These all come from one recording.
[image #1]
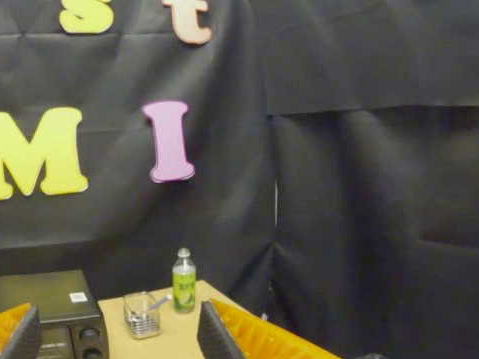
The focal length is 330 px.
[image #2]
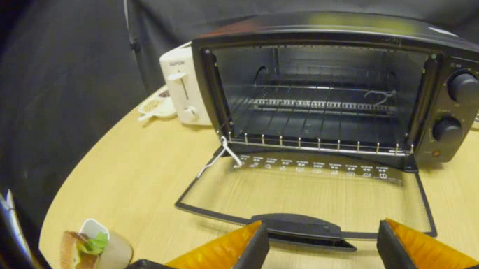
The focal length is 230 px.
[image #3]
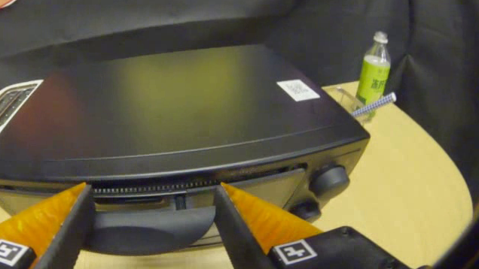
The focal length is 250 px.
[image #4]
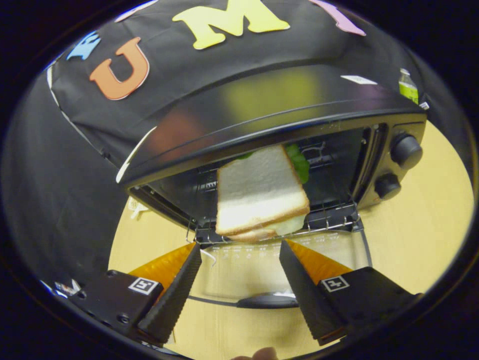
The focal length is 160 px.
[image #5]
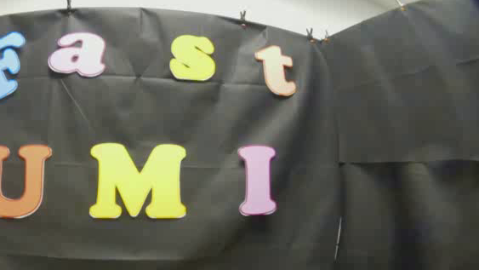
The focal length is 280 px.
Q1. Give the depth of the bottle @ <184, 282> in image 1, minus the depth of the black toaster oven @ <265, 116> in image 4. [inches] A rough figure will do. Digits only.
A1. 26

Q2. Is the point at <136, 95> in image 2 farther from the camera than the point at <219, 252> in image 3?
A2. yep

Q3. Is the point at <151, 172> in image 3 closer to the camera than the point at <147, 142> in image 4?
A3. yep

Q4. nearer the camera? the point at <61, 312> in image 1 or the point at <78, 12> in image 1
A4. point at <61, 312> in image 1

